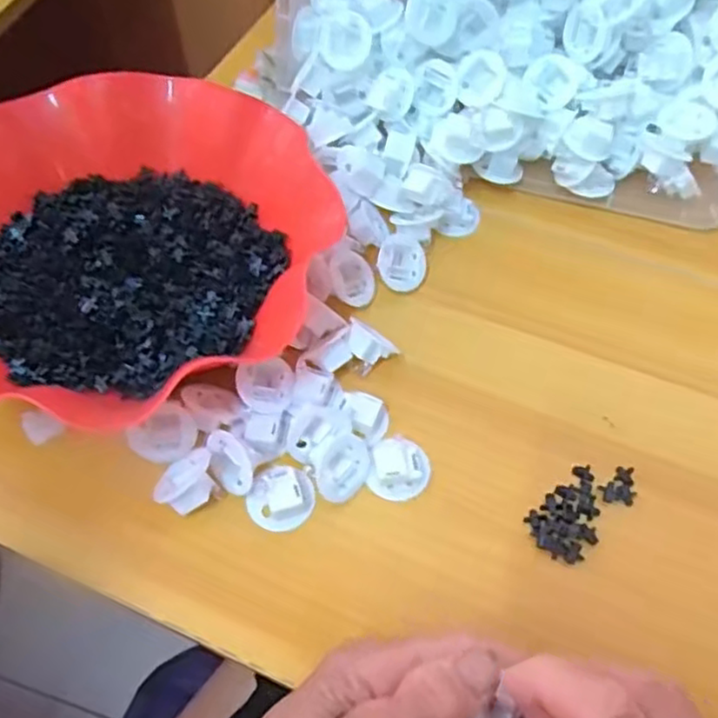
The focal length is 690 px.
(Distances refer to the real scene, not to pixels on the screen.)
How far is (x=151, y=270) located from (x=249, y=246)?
0.056 m

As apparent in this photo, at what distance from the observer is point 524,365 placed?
37.4 centimetres

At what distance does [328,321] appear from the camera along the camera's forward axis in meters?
0.371

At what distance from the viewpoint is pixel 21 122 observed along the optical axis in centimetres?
37.0

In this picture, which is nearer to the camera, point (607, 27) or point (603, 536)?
point (603, 536)

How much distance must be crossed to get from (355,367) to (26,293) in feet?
0.561

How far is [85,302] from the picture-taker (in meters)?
0.356

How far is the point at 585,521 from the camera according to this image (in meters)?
0.329

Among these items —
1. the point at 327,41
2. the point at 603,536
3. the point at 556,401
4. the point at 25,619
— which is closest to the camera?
the point at 603,536

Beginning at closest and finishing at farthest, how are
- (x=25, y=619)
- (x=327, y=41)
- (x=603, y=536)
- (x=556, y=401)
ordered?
(x=603, y=536) → (x=556, y=401) → (x=327, y=41) → (x=25, y=619)

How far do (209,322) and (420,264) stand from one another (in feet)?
0.408

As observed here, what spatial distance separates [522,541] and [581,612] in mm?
39

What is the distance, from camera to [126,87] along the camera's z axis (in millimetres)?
387

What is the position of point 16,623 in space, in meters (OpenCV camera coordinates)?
(-0.354, 0.274, 0.714)

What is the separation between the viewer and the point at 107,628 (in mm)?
771

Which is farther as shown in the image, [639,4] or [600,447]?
[639,4]

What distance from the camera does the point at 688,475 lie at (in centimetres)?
34.4

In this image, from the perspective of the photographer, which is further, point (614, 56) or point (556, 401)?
point (614, 56)

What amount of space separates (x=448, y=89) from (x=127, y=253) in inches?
8.34

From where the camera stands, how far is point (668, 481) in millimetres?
342

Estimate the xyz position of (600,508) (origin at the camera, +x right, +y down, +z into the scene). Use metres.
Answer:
(0.116, 0.072, 0.332)

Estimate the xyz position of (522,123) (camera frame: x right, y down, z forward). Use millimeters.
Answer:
(96, -138, 406)
